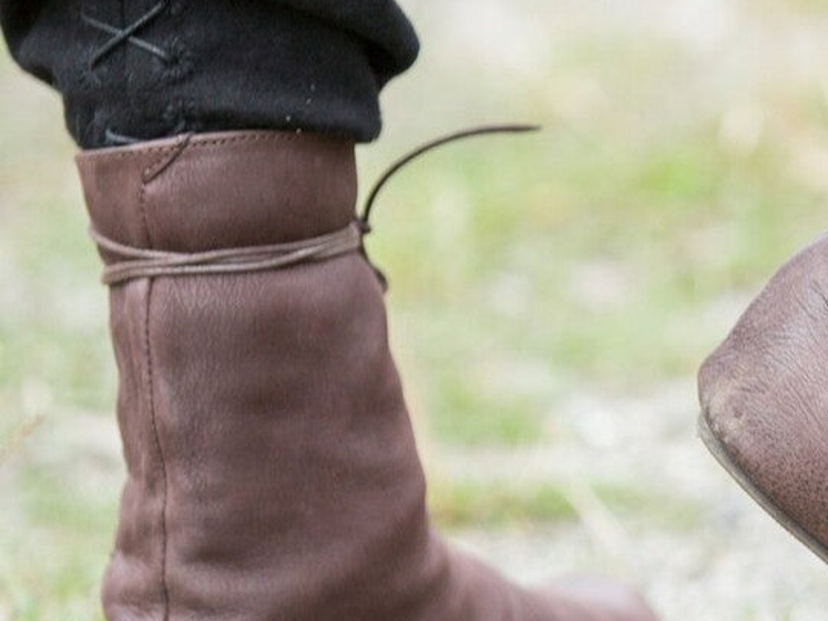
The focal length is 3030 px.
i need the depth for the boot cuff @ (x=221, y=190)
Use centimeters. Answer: 94.3 cm or so.
